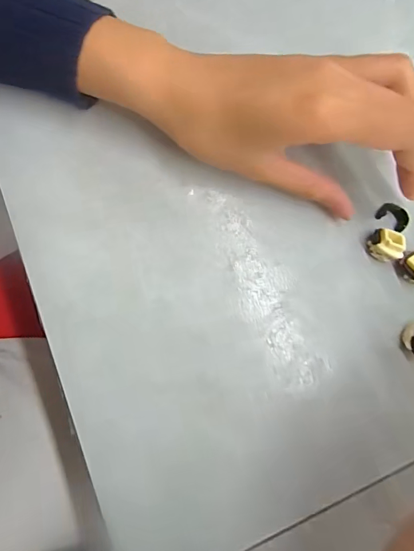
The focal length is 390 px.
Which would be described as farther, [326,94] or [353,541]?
[353,541]

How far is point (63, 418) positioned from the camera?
44.4cm

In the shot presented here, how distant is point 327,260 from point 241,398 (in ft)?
0.275

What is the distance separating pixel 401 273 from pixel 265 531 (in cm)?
14.0

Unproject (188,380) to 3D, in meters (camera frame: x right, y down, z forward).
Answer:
(-0.012, 0.048, 0.220)

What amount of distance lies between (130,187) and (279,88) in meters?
0.099

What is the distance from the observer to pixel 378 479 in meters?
0.227

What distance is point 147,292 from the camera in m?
0.217

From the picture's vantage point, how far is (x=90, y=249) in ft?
0.695

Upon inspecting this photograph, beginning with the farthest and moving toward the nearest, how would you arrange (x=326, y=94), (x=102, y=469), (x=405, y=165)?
(x=102, y=469) → (x=405, y=165) → (x=326, y=94)

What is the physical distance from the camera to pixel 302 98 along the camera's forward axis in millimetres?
160

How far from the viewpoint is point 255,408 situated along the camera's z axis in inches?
8.73

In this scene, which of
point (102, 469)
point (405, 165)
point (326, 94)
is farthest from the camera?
point (102, 469)

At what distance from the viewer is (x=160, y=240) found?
217 mm

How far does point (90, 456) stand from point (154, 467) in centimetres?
3.1

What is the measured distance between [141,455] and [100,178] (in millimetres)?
140

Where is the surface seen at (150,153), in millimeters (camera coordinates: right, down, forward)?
(-33, -73, 217)

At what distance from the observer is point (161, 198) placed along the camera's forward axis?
21.8cm

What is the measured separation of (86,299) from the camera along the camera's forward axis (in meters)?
0.212

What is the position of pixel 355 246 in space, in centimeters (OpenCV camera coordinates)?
(7.9, -2.0, 22.9)

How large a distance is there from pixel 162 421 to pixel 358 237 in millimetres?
141

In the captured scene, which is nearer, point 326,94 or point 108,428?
point 326,94

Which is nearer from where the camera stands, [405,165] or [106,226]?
[405,165]
